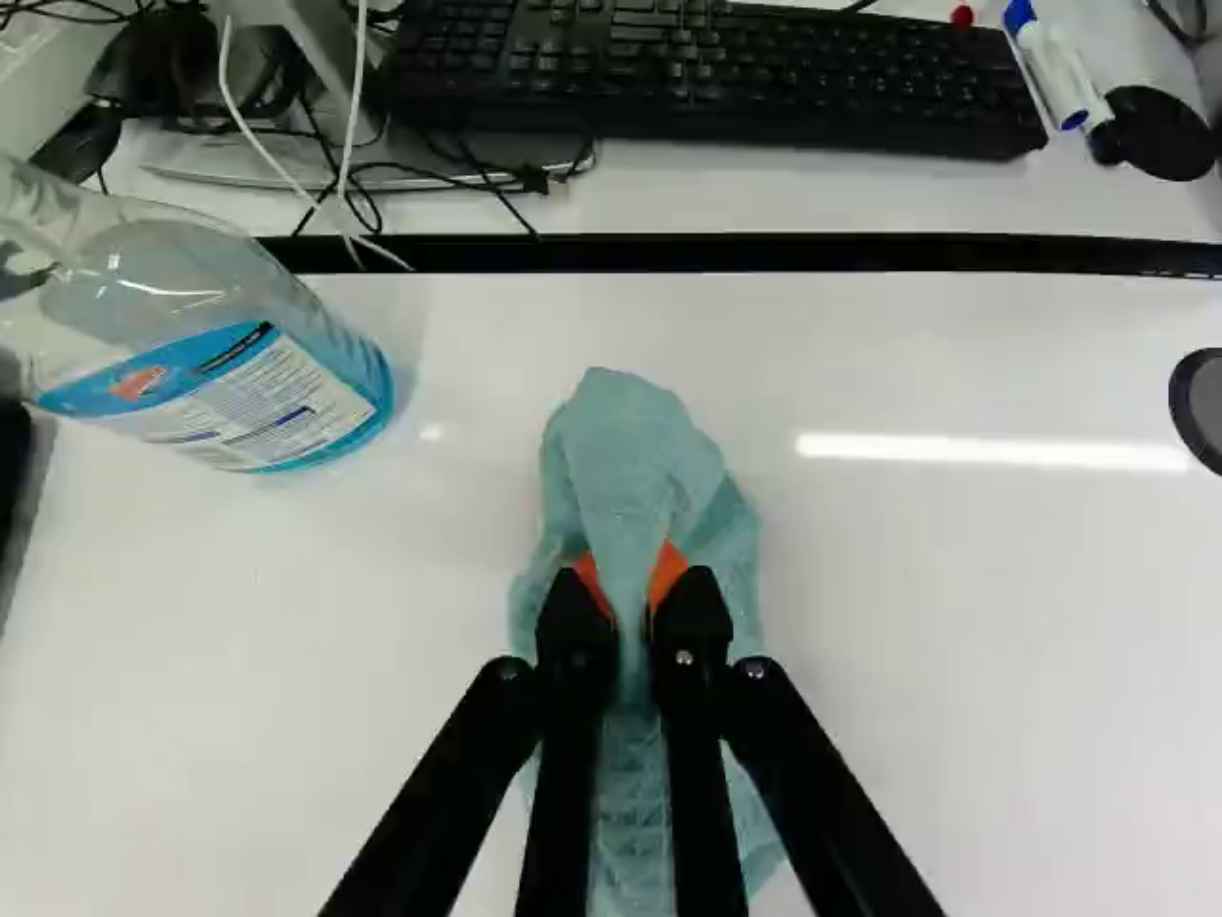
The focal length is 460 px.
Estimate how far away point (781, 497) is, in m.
0.262
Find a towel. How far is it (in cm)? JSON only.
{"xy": [634, 478], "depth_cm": 14.0}
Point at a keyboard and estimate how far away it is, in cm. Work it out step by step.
Pixel: (608, 67)
Edge pixels: (388, 54), (1028, 90)
Span in the image = √((1028 - 388)² + (90 - 54)²) = 641 px
Physical span ≈ 43.1 cm
Depth = focal length · physical span / span in the image = 460 · 43.1 / 641 = 30.9 cm
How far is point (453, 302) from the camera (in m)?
0.299
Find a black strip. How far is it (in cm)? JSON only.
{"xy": [739, 253], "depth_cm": 30.5}
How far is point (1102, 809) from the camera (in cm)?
21.6
